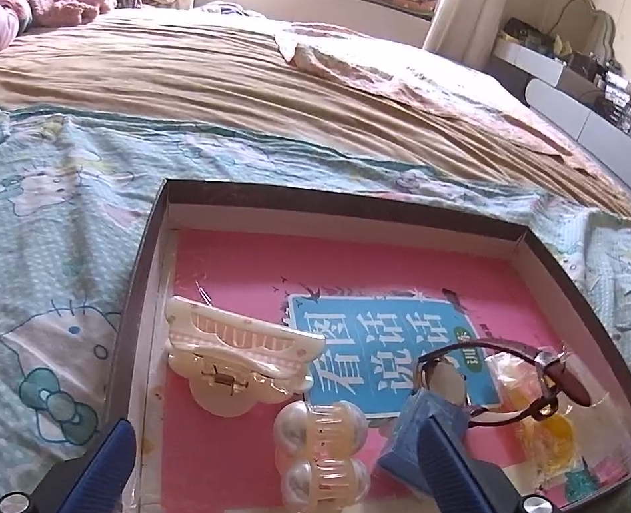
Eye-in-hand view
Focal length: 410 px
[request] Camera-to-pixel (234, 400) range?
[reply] Roughly 16.6 cm.
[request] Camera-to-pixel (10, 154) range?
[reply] Roughly 32.2 cm.
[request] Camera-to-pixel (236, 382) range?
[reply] Roughly 16.4 cm.
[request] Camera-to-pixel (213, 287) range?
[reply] Roughly 23.4 cm.
